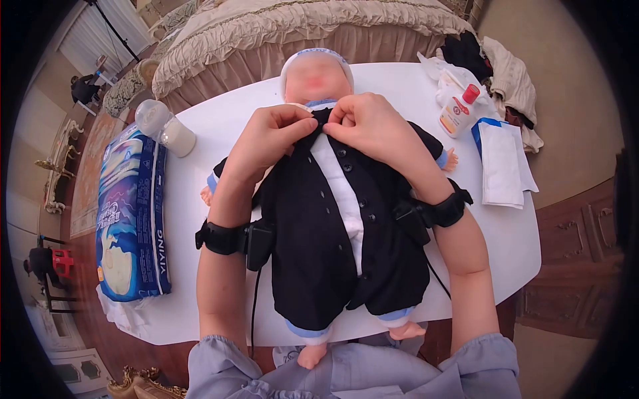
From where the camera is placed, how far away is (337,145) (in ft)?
0.788

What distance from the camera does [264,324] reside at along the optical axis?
300mm

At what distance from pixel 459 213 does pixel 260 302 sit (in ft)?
1.073

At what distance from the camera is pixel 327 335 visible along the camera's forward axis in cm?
24.6

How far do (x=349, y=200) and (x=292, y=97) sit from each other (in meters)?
0.184

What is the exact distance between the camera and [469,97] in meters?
0.239

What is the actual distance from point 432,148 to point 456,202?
14.7 cm

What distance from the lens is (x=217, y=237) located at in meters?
0.209

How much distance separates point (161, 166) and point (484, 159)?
666 millimetres

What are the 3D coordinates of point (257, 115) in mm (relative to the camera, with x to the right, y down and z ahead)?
(-70, -97, 208)

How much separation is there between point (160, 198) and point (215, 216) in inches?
9.88

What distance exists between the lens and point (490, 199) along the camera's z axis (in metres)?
0.268

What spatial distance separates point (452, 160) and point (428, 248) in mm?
164

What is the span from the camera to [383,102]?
192mm

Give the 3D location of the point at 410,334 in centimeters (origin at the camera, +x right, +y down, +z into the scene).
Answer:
(13.7, 20.4, 23.8)

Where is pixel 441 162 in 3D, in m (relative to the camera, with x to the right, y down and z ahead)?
(0.203, -0.064, 0.293)

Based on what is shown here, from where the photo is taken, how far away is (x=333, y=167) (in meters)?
0.237

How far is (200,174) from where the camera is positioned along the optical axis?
366 millimetres
